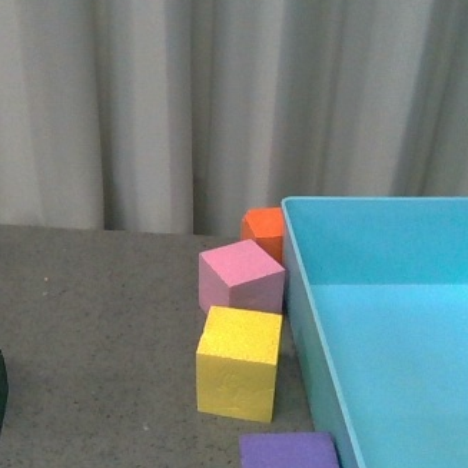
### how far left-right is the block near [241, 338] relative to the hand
Right: 35 mm

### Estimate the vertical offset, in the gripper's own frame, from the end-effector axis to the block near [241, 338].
Down: 215 mm

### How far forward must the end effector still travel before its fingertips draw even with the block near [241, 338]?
~262 mm

